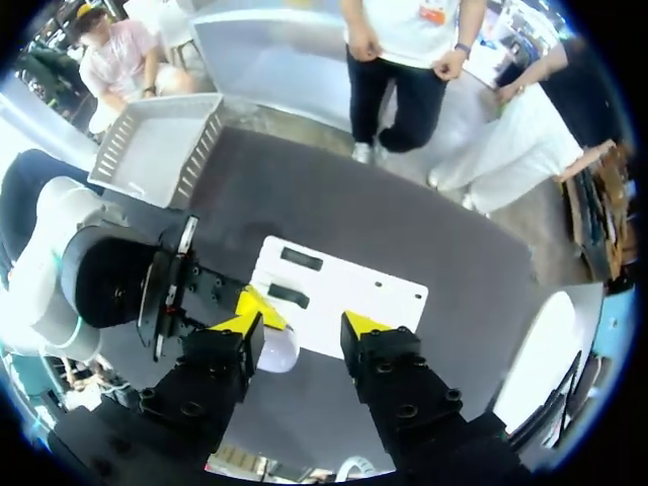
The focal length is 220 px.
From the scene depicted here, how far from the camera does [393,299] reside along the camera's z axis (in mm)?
325

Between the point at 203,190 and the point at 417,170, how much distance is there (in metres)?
1.105

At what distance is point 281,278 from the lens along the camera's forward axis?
333 mm

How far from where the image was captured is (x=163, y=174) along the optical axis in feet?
1.206

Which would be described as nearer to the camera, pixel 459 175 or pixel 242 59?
pixel 459 175

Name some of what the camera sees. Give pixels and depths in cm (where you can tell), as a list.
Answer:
- case (278, 349)
- grey box (161, 146): 37.7 cm

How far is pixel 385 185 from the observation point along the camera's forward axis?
362 millimetres

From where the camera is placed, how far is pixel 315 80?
107.6 cm

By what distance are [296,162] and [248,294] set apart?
290 mm

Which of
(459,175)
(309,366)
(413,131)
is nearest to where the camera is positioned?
(309,366)

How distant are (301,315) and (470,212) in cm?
38.9

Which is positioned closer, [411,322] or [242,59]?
[411,322]

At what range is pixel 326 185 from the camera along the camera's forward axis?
0.362 m

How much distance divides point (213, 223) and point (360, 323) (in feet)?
1.090

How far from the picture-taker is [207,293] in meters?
0.137

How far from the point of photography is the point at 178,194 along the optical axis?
0.310m

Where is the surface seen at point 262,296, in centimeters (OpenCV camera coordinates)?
(-7.9, 9.5, 33.0)

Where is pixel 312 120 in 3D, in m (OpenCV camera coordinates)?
(0.004, -0.735, 1.220)
